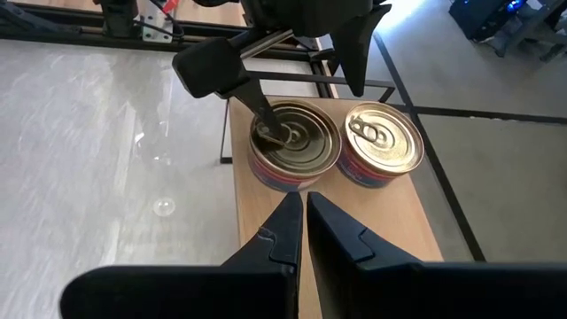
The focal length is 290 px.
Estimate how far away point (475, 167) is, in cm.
179.7
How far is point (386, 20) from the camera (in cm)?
250.9
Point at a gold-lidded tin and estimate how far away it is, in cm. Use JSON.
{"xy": [383, 147], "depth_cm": 28.0}
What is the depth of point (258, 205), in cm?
26.9
